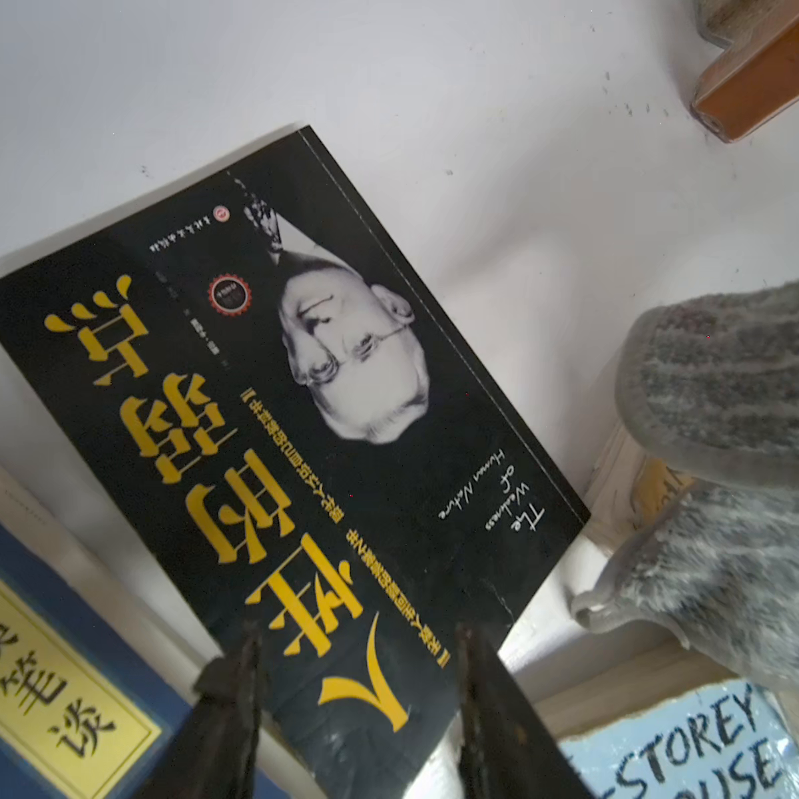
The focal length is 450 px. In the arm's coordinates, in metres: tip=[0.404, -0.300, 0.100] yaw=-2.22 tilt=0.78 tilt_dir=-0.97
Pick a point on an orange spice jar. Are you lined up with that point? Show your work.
Orange spice jar: at (785, 68)
Where the gripper would land if it went straight down: (297, 594)
Offset right in the image ≈ 0.276 m
Offset up in the image ≈ 0.266 m
Image right, in the arm's axes = (cos(yaw), sin(yaw)) = (cos(-2.22), sin(-2.22)) = (-0.605, -0.797)
Image up, in the arm's axes = (-sin(yaw), cos(yaw)) = (0.797, -0.605)
Move = offset right * image right + offset up * image up = 0.276 * (-0.605, -0.797) + 0.266 * (0.797, -0.605) = (0.045, -0.381) m
Target = tip + move = (0.404, -0.300) + (0.045, -0.381) = (0.449, -0.681) m
Distance to move = sqrt(0.045^2 + (-0.381)^2) = 0.384 m
Lined up (within 0.02 m)? 0.384 >= 0.02, so no
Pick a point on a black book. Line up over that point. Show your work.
Black book: at (272, 415)
Where the gripper would land if it went straight down: (297, 594)
Offset right in the image ≈ -0.012 m
Offset up in the image ≈ 0.060 m
Image right, in the arm's axes = (cos(yaw), sin(yaw)) = (cos(-2.22), sin(-2.22)) = (-0.605, -0.797)
Image up, in the arm's axes = (-sin(yaw), cos(yaw)) = (0.797, -0.605)
Move = offset right * image right + offset up * image up = -0.012 * (-0.605, -0.797) + 0.060 * (0.797, -0.605) = (0.055, -0.027) m
Target = tip + move = (0.404, -0.300) + (0.055, -0.027) = (0.459, -0.327) m
Distance to move = sqrt(0.055^2 + (-0.027)^2) = 0.061 m
Lined up before the move (within 0.02 m)? 0.061 >= 0.02, so no
